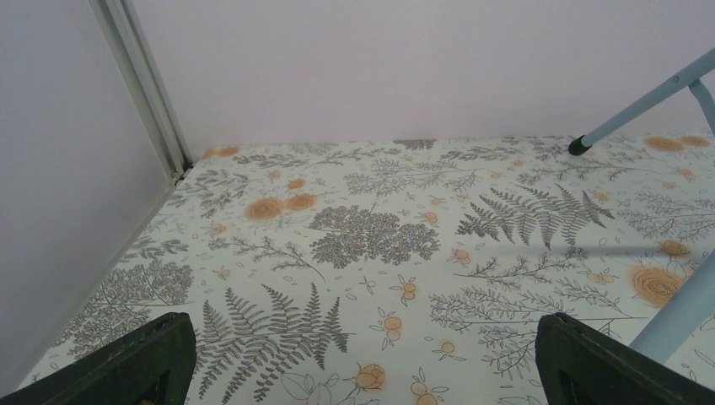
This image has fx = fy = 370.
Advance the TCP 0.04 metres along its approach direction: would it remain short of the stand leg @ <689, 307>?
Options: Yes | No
Yes
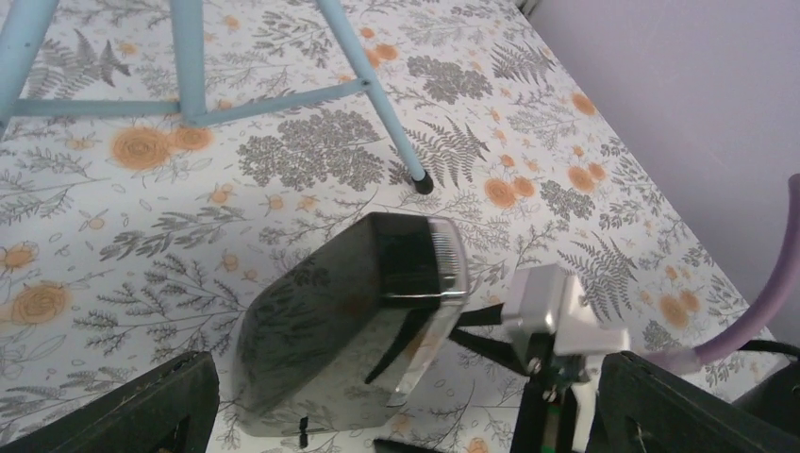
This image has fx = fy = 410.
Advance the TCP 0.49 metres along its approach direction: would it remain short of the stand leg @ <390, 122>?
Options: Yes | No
No
